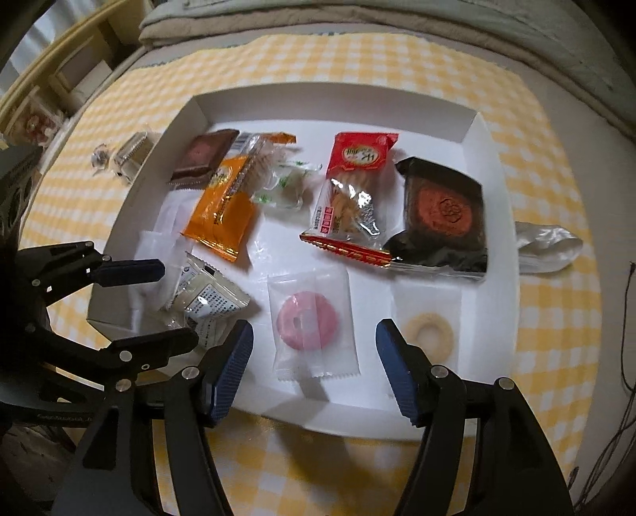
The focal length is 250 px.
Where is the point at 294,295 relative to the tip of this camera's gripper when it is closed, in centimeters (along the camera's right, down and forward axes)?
(-1.4, -1.1, 4.9)

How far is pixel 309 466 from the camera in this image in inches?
5.26

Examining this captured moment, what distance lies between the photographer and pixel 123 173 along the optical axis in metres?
0.234

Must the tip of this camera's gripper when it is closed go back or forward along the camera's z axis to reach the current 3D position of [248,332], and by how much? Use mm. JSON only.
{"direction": "back", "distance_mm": 21}

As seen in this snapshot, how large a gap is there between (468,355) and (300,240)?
16.2 cm

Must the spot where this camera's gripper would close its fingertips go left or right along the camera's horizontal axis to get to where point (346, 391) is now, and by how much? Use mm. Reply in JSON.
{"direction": "right", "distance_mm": 23}

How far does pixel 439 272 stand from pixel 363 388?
0.335ft

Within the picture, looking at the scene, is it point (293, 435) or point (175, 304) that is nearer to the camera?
point (293, 435)

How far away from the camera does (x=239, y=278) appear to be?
19.0 centimetres

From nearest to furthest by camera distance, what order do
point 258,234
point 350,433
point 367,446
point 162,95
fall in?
point 350,433, point 367,446, point 258,234, point 162,95

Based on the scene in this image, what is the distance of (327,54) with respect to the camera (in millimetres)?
281

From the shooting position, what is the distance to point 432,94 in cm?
23.5

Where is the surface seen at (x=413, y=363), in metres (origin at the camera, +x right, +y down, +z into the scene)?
(0.037, 0.037, 0.078)

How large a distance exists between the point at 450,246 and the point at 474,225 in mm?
30

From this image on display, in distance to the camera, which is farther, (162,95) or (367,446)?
(162,95)

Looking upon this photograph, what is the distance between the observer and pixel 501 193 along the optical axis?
0.143 meters

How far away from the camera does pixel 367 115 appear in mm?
216

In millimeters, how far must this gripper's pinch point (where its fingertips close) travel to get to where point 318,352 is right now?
47

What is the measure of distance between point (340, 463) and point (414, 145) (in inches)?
11.31

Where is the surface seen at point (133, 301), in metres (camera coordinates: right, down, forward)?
(-0.177, 0.040, 0.193)

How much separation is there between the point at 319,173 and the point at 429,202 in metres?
0.101

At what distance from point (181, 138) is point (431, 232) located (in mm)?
269

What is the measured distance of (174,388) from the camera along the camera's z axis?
2.48 inches

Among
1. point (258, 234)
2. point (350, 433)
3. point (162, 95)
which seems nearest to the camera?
point (350, 433)

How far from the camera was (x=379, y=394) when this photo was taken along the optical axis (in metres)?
0.152

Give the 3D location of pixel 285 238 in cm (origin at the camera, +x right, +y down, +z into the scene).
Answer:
(-2.1, -1.8, 19.4)

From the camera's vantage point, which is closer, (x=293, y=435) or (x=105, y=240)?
(x=293, y=435)
